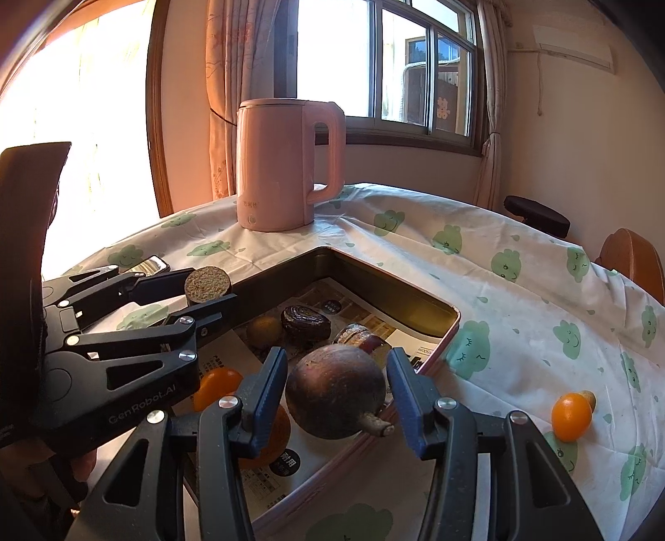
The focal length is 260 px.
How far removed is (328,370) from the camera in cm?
10.3

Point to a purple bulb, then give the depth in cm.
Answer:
[337,395], 9.8 cm

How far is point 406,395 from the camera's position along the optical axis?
82 millimetres

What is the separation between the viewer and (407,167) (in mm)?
1431

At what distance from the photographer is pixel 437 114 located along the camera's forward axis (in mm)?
1471

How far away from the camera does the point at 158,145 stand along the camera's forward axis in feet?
2.33

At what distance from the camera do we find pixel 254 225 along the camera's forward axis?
39.4 cm

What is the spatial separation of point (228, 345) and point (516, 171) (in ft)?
8.53

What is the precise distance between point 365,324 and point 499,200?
2458 mm

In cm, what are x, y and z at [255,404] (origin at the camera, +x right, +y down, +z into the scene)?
(-2.6, 3.9, 7.5)

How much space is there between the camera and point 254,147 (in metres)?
0.33

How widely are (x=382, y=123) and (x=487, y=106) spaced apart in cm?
118.4

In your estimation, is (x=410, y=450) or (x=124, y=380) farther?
(x=410, y=450)

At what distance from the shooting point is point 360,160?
124.3cm

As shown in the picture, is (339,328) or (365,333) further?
(339,328)

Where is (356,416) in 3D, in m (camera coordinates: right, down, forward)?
(0.009, 0.055, 0.097)

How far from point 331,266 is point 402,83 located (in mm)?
1676

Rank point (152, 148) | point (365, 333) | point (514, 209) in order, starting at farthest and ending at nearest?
point (514, 209) → point (152, 148) → point (365, 333)
